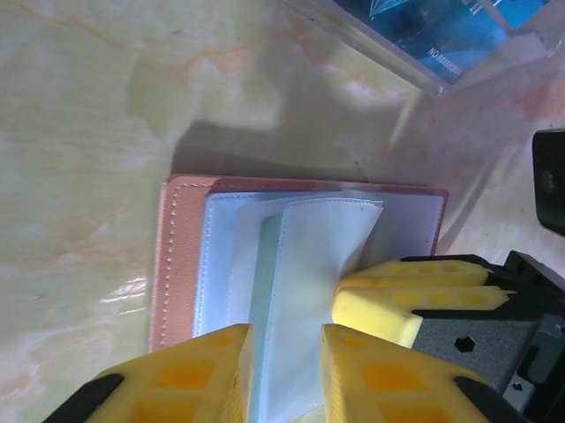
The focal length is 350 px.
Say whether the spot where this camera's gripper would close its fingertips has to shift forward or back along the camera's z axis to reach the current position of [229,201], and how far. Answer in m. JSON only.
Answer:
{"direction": "forward", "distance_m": 0.019}

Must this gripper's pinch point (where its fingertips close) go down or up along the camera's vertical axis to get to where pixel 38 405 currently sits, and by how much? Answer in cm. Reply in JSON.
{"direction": "down", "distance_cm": 2.7}

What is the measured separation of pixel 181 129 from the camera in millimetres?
103

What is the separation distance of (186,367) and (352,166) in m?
0.109

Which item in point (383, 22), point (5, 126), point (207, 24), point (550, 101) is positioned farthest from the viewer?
point (550, 101)

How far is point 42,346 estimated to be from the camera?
0.096 metres

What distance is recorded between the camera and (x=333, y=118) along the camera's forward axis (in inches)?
5.42

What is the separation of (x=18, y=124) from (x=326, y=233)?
101 mm

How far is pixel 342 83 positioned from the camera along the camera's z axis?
0.136 m

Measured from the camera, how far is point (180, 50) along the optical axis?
9.7 cm

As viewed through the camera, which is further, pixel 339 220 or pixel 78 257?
pixel 339 220

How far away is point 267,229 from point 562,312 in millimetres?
101

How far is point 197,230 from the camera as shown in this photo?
0.111 meters

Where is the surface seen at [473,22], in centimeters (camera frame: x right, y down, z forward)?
(7.5, -7.4, 13.5)

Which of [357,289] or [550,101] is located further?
[550,101]

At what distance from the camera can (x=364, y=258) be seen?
169 millimetres

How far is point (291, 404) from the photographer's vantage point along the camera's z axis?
0.158m

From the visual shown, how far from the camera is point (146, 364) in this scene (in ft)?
0.226

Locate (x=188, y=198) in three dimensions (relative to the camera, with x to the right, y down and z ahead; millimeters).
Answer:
(-29, -4, 107)

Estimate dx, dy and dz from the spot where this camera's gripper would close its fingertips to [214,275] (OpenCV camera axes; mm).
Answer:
(-24, -8, 23)

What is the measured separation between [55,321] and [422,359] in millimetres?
96

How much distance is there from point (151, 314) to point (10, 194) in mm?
54

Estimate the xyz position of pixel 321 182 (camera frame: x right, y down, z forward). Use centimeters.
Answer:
(1.6, -1.1, 13.9)

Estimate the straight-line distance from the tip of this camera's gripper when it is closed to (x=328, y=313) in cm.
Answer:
6.2

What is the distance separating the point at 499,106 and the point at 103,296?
24.1 cm

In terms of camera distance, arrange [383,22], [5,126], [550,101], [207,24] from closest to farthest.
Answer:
[5,126]
[207,24]
[383,22]
[550,101]

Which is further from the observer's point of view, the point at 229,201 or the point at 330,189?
the point at 330,189
